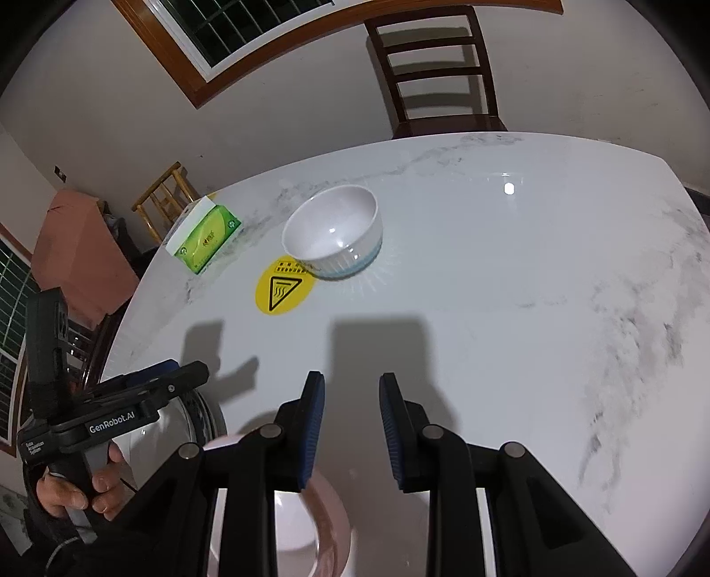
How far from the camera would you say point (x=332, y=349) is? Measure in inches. 10.8 inches.
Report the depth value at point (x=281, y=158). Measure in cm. 111.8 centimeters.
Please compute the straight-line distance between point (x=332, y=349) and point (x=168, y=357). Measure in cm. 31.7 centimeters.
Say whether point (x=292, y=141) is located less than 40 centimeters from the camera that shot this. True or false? False.
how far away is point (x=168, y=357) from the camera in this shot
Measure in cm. 38.6 centimeters.
